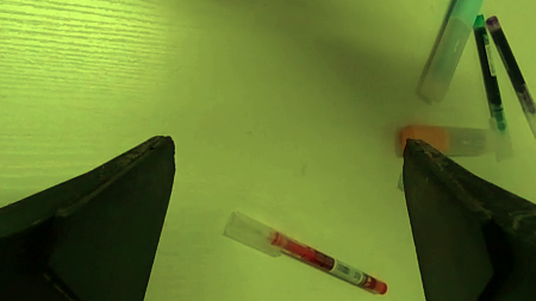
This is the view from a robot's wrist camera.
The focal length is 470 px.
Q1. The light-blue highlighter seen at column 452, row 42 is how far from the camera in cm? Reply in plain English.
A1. Looking through the camera, the light-blue highlighter seen at column 452, row 42 is about 39.7 cm away.

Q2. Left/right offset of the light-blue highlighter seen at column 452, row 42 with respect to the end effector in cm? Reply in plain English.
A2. Lining my fingers up with the light-blue highlighter seen at column 452, row 42 takes a sideways move of 13.0 cm to the right.

